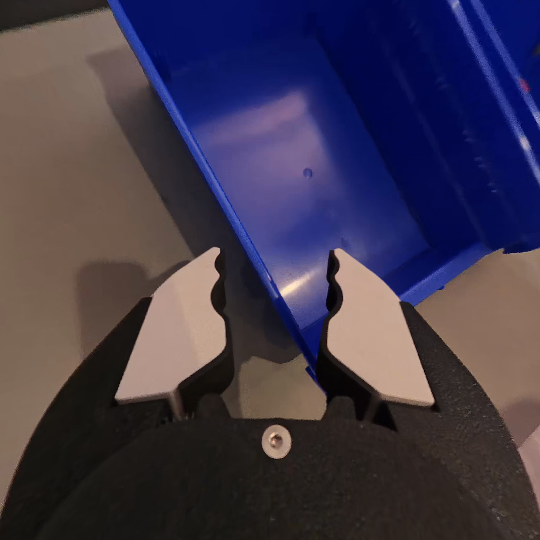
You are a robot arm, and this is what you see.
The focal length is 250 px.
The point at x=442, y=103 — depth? Roughly 20cm.
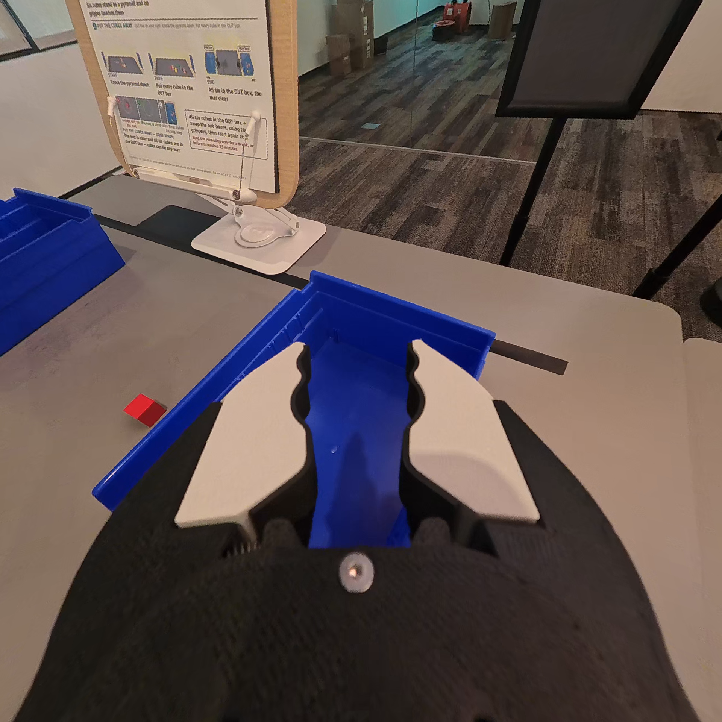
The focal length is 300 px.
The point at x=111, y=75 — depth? Roughly 40cm.
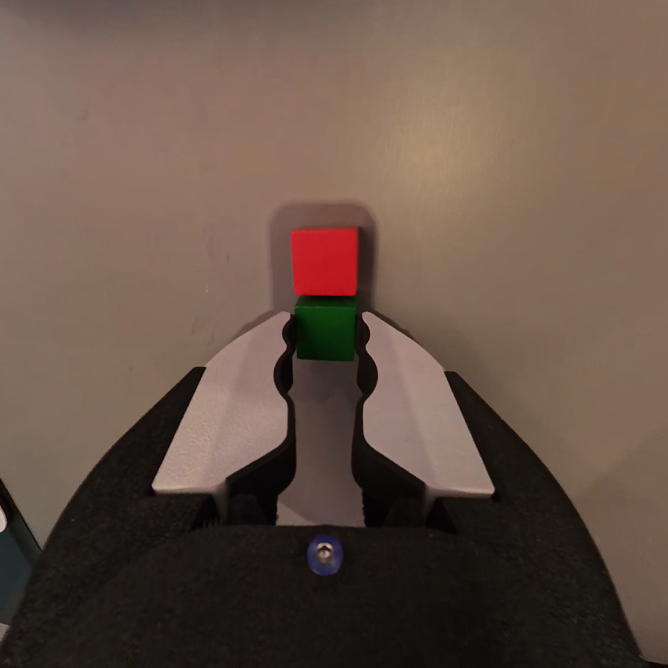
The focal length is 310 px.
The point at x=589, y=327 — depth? Roughly 14cm.
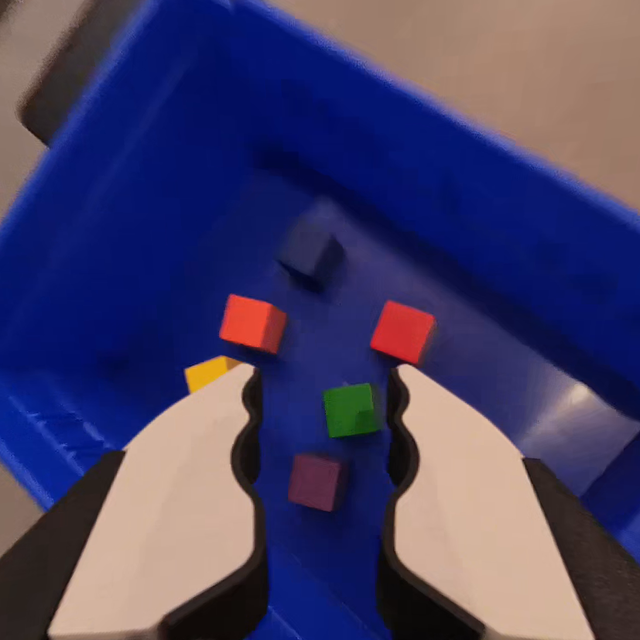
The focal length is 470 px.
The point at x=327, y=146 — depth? Roughly 26cm.
